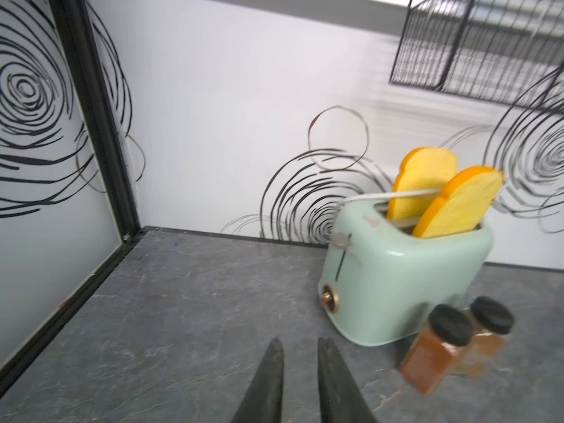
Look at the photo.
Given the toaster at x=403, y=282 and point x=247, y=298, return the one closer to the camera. toaster at x=403, y=282
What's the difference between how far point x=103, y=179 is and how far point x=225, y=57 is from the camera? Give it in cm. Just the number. 6.5
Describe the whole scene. A toaster with two slices of toy-like bread sticking out sits on a dark grey surface, next to two small jars with dark lids. Behind it are white walls decorated with swirling black line patterns, and a dark wire rack is at the upper right. The dark tips of a gripper show at the bottom edge.
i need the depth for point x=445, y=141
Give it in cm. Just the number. 42.5
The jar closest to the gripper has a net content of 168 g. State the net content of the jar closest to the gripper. The jar closest to the gripper has a net content of 168 g.
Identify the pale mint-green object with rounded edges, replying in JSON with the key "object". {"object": "toaster"}
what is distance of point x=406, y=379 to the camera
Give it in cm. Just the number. 28.8
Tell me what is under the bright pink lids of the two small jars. The jars' lids are black rather than pink, and beneath them are brownish-orange contents.
